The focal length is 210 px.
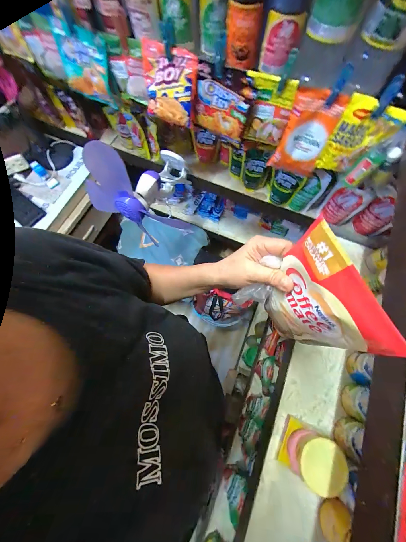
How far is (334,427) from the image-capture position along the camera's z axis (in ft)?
1.580

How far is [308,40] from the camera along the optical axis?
32.4 centimetres

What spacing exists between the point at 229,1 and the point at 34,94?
28.98 inches

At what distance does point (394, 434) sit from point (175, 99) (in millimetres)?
644

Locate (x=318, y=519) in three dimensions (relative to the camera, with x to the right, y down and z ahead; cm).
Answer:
(22.9, 49.4, 42.5)

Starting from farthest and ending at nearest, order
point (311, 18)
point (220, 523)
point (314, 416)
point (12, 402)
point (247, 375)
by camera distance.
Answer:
point (247, 375)
point (220, 523)
point (314, 416)
point (311, 18)
point (12, 402)

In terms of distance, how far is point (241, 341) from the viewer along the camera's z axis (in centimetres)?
126.6

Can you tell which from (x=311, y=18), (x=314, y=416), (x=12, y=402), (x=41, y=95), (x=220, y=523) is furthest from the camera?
(x=41, y=95)

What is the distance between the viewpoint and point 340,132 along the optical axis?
38.7cm

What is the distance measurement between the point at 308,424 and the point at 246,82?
2.350 ft

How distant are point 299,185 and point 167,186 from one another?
386 millimetres

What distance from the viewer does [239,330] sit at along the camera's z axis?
4.213 ft

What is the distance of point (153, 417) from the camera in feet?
0.707

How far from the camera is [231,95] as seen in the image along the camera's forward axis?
0.417m

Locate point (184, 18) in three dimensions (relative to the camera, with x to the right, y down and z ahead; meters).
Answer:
(-0.033, -0.450, 0.381)

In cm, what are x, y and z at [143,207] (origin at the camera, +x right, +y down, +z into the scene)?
(-14.0, -15.1, 50.6)

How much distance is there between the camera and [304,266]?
8.29 inches

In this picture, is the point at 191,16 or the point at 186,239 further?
the point at 186,239

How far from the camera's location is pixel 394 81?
31.5 cm

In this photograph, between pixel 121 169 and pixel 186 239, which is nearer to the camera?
pixel 121 169

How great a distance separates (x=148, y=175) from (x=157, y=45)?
233 millimetres

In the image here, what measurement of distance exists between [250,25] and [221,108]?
0.124 metres

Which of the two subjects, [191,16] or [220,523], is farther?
[220,523]
